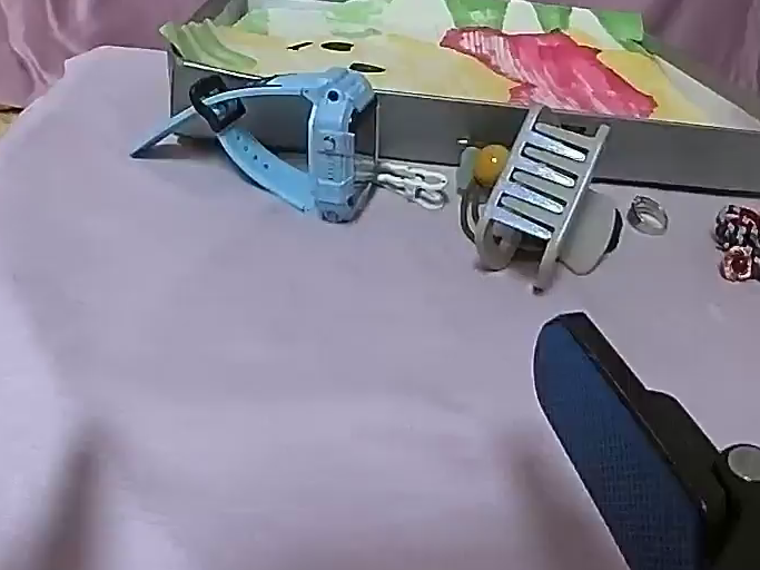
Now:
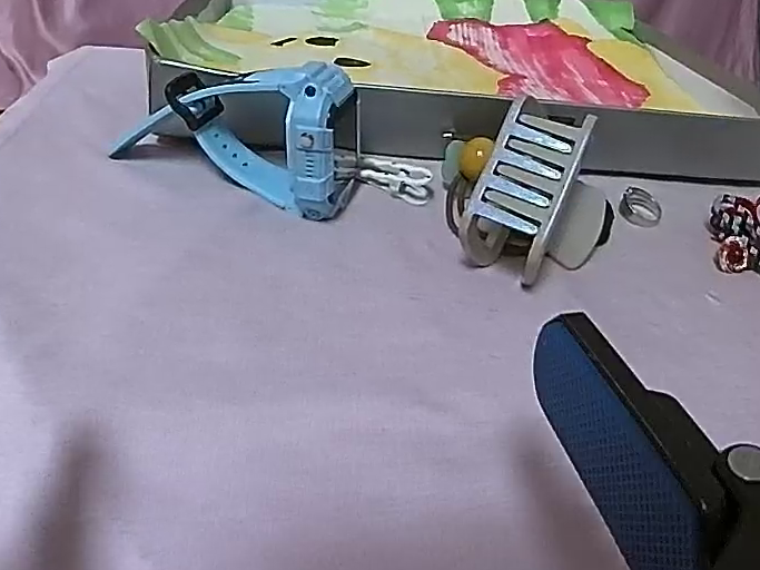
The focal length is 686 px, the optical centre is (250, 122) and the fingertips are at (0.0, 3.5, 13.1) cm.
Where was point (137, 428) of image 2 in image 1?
[160, 422]
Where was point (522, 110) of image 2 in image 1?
[538, 119]
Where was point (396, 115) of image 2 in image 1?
[414, 121]
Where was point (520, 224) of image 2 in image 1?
[534, 229]
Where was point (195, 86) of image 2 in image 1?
[218, 88]
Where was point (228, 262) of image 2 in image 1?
[248, 261]
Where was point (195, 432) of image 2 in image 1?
[217, 427]
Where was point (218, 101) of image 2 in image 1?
[240, 104]
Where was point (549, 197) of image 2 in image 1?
[563, 204]
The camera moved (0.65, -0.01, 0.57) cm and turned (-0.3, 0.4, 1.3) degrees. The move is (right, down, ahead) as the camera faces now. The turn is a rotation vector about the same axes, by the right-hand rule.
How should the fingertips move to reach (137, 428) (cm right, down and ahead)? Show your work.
In image 1: (160, 422)
Lens distortion: too large to triangulate
Depth by eye ≈ 15.9 cm
Right of the camera ≈ -2.8 cm
Down from the camera ≈ 7.7 cm
Offset = (right, down, depth) − fingertips = (-2.8, 7.7, 15.9) − (0.0, 3.5, 13.1) = (-2.8, 4.2, 2.8) cm
If I closed now, would that point be between the fingertips? no
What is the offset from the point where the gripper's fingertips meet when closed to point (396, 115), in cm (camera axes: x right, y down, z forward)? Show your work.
In image 1: (414, 121)
Lens distortion: too large to triangulate
Depth by eye ≈ 29.0 cm
Right of the camera = (x − centre x) × depth / focal length = (396 − 250) × 29.0 / 686 = 6.2 cm
Down from the camera = (y − centre y) × depth / focal length = (115 − 122) × 29.0 / 686 = -0.3 cm
Offset = (right, down, depth) − fingertips = (6.2, -0.3, 29.0) − (0.0, 3.5, 13.1) = (6.2, -3.8, 15.9) cm
If I closed now, would that point be between the fingertips? no
